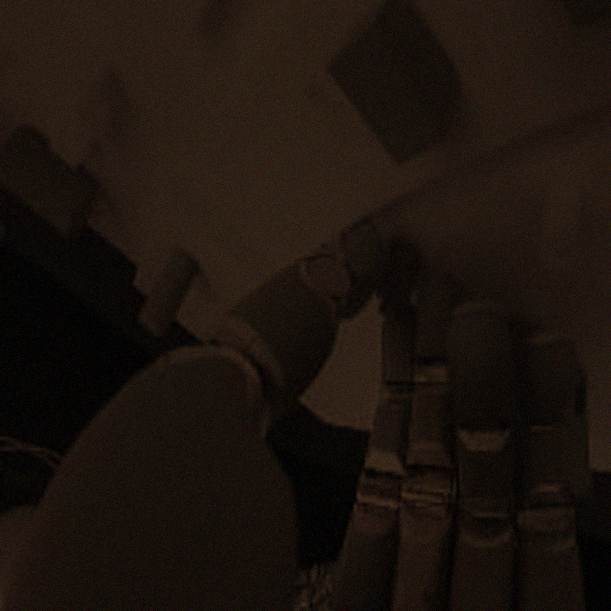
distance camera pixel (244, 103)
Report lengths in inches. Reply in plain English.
Pixel (244, 103) sits about 4.5 inches away.
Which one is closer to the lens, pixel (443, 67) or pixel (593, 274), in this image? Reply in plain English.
Looks like pixel (443, 67).
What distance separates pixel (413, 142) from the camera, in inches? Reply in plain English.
That's 2.6 inches.
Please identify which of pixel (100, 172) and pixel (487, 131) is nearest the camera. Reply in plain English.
Going with pixel (487, 131).
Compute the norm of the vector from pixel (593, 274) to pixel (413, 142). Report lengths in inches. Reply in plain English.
About 2.7 inches apart.
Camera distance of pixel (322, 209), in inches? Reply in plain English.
Roughly 5.2 inches from the viewpoint.
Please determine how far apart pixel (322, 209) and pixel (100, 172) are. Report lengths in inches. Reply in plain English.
It comes to 5.7 inches.
